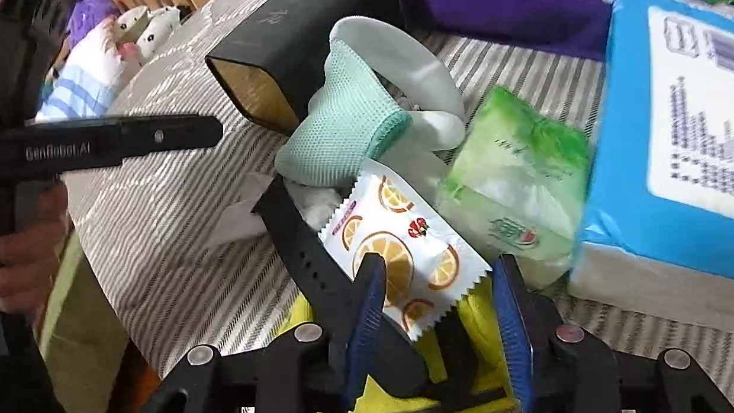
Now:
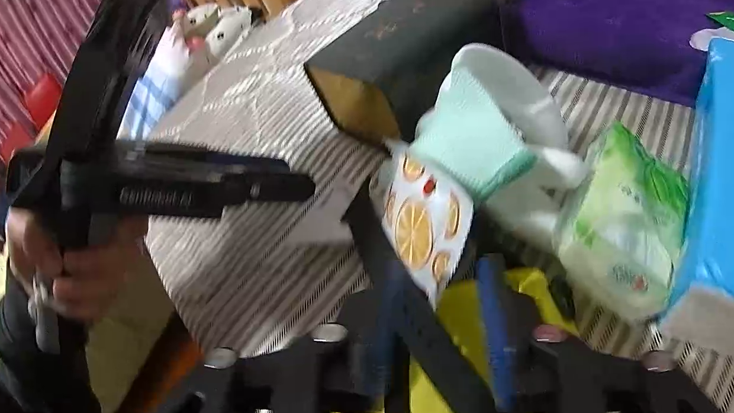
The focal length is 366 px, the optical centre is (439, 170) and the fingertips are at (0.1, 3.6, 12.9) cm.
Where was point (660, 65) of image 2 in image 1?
[569, 22]
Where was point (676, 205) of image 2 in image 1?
[575, 159]
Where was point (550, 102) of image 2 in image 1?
[437, 67]
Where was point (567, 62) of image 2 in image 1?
[471, 28]
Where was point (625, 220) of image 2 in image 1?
[506, 174]
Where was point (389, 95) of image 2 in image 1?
[278, 76]
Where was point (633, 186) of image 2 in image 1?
[514, 140]
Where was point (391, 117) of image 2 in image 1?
[283, 99]
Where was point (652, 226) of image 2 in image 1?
[540, 179]
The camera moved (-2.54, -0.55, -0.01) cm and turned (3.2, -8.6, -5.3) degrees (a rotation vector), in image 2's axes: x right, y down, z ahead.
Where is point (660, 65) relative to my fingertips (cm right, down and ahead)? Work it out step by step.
In image 1: (569, 22)
Lens distortion: too large to triangulate
Depth: about 19.4 cm
Right of the camera: about 14.0 cm
Down from the camera: about -6.6 cm
Offset = (right, down, depth) - fingertips = (14.0, -6.6, 19.4) - (0.1, 3.6, 12.9) = (13.9, -10.2, 6.5) cm
Between the fingers? no
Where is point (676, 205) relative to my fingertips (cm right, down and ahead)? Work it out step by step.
In image 1: (575, 159)
Lens distortion: too large to triangulate
Depth: about 13.8 cm
Right of the camera: about 10.6 cm
Down from the camera: about 1.6 cm
Offset = (right, down, depth) - fingertips = (10.6, 1.6, 13.8) - (0.1, 3.6, 12.9) = (10.5, -2.0, 0.9) cm
Between the fingers? no
